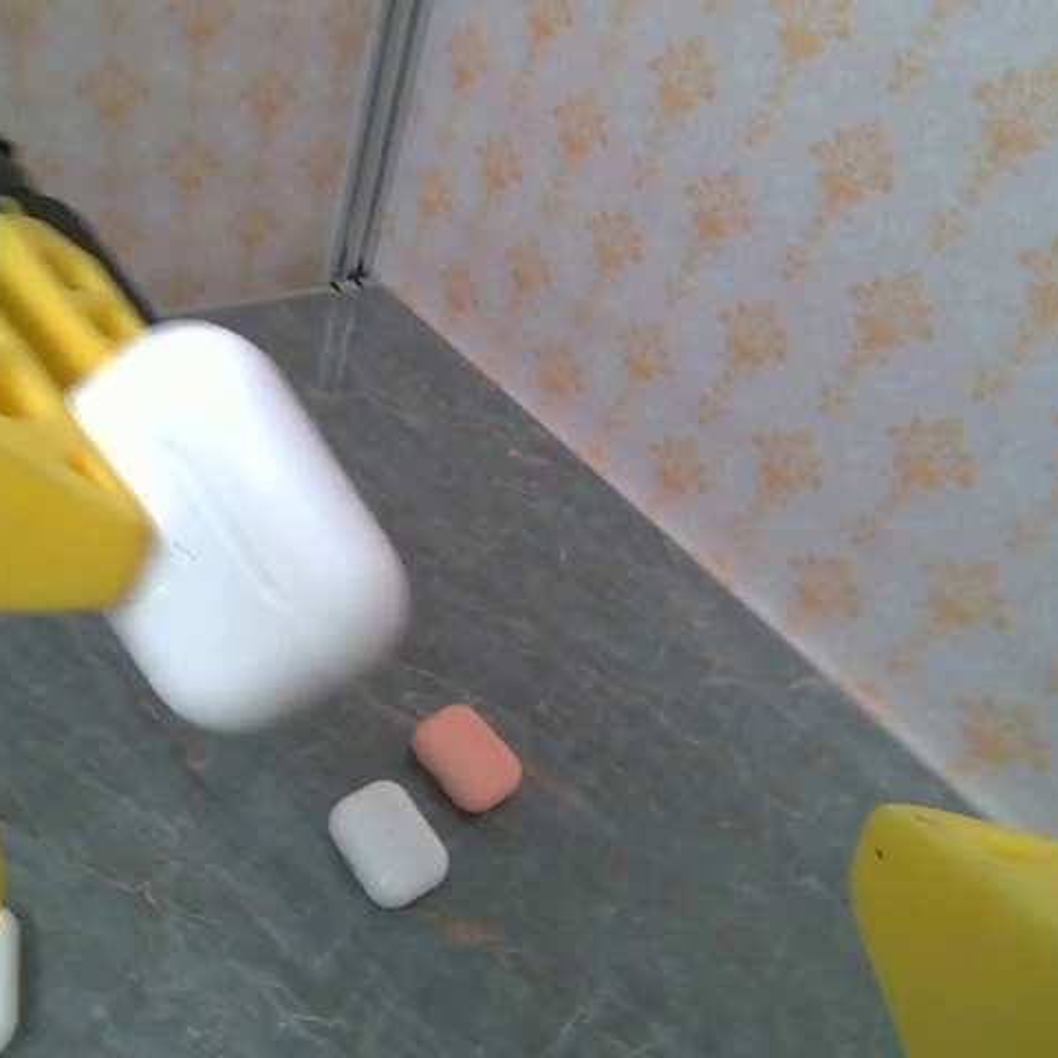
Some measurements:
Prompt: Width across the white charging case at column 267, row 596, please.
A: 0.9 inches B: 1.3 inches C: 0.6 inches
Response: B

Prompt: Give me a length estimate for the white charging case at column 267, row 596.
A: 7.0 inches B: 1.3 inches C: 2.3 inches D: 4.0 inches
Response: C

